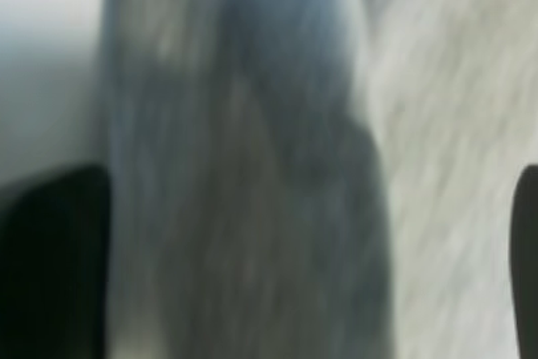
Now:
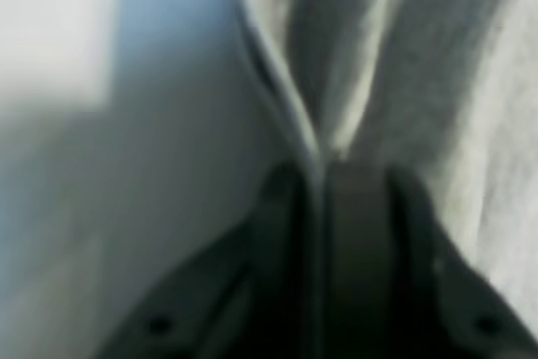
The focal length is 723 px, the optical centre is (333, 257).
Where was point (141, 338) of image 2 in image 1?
on the gripper
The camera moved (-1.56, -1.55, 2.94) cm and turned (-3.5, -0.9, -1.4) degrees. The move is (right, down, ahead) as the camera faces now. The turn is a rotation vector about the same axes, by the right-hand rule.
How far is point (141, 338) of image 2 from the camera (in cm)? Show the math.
Same point in image 1: it moves with the camera, so can't triangulate
Depth ~ 8.1 cm
